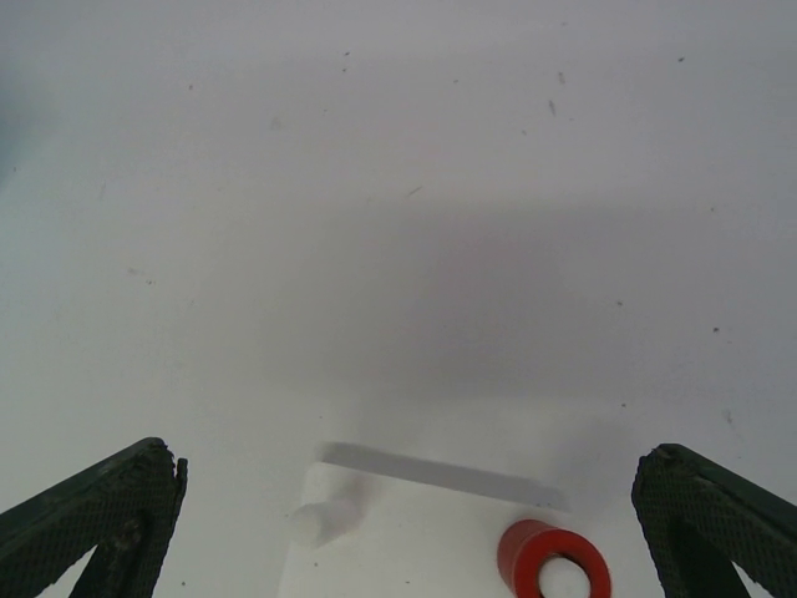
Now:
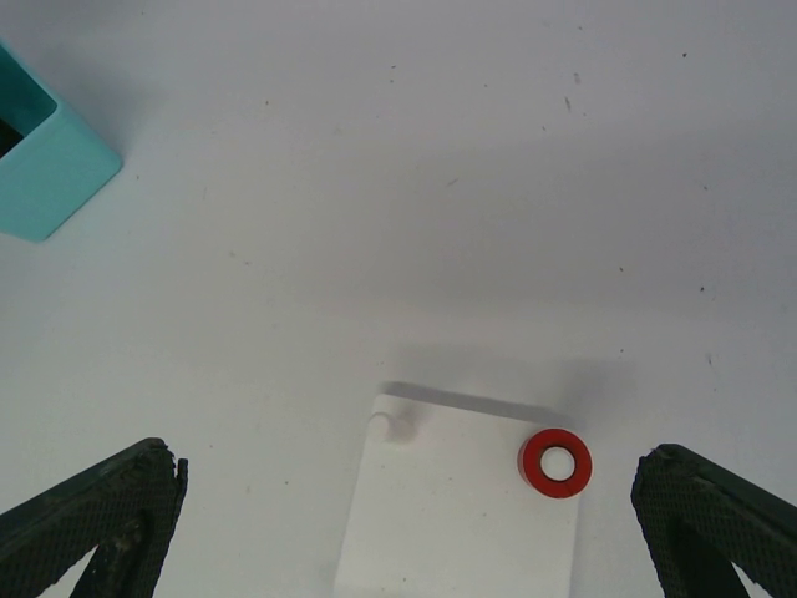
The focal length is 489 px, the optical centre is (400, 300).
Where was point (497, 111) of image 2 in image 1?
[469, 110]
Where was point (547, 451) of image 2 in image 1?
[548, 564]
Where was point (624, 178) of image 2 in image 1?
[619, 195]
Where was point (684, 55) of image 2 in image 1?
[680, 61]
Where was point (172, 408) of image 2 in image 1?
[28, 475]
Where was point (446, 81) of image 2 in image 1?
[409, 73]
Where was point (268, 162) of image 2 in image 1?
[186, 157]
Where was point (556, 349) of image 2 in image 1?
[542, 403]
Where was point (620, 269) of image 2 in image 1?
[618, 304]
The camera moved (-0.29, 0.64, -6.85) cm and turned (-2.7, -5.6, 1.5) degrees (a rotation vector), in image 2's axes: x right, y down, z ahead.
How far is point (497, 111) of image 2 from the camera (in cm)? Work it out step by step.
Match in image 1: (469, 110)
Lens distortion: small
Without the rotation = (469, 110) rotated by (2.7, 5.6, -1.5) degrees = (515, 77)
Shift in y = 77 - 111 = -34 px
Pixels from centre = 77 - 300 = -223 px
Depth = (focal length * move down - pixels from centre * move ahead) / shift = (489 * 0.64 - (-223) * (-6.85)) / (-34) = (312.96 - 1527.55) / (-34) = -1214.59 / (-34) = 35.7 cm
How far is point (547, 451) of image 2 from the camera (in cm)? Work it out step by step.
Match in image 1: (548, 564)
Lens distortion: small
Without the rotation = (548, 564) rotated by (2.7, 5.6, -1.5) degrees = (604, 539)
Shift in y = 539 - 451 = 88 px
Pixels from centre = 539 - 300 = 239 px
Depth = (focal length * move down - pixels from centre * move ahead) / shift = (489 * 0.64 - 239 * (-6.85)) / 88 = (312.96 - (-1637.15)) / 88 = 1950.11 / 88 = 22.2 cm
